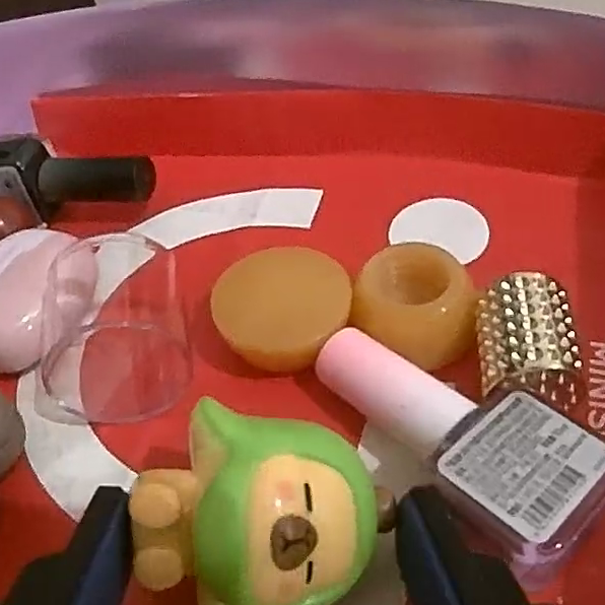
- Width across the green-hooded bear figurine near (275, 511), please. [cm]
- about 3.9 cm
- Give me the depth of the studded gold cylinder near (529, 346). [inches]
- about 5.3 in
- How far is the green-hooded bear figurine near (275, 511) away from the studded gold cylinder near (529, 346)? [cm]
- about 7.3 cm
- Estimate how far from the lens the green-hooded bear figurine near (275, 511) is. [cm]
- about 10.4 cm
